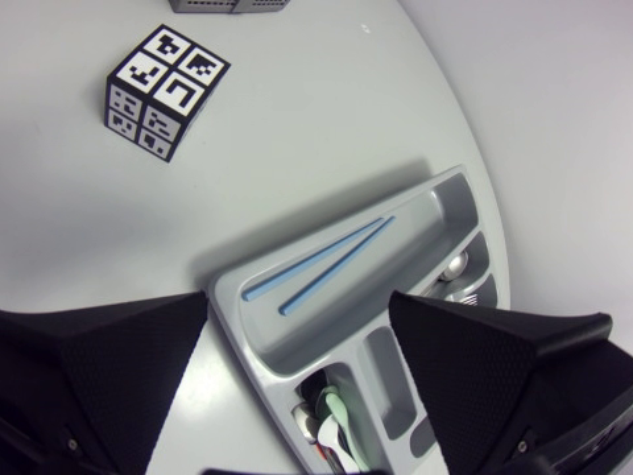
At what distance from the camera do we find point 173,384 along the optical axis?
0.248ft

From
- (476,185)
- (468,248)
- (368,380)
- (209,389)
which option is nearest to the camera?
(209,389)

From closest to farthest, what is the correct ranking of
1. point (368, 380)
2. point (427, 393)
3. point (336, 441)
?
point (427, 393) → point (336, 441) → point (368, 380)

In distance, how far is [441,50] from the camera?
0.569 metres

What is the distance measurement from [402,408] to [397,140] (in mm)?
327

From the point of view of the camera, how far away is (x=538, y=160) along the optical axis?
1.718 ft

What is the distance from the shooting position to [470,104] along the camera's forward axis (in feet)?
1.929

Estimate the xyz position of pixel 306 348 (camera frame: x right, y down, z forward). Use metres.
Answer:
(-0.007, 0.086, 0.220)

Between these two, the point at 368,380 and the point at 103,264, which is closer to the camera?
the point at 103,264

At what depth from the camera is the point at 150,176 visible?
186mm

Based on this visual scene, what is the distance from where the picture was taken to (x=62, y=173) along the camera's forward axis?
14.5cm

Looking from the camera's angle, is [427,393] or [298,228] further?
[298,228]

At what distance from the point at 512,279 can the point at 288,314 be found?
71.2 cm

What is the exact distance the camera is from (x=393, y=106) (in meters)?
0.395

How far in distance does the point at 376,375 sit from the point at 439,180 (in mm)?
221

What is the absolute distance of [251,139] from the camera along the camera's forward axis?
0.793 feet

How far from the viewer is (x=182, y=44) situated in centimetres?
15.0

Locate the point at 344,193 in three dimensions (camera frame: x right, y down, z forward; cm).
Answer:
(2.9, -4.4, 29.9)

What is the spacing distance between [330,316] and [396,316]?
16.6cm

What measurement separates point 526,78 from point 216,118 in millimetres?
638

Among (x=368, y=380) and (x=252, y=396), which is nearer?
(x=252, y=396)

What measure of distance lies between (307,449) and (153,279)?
171mm

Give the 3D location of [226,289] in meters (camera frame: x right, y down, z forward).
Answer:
(-0.055, 0.032, 0.176)
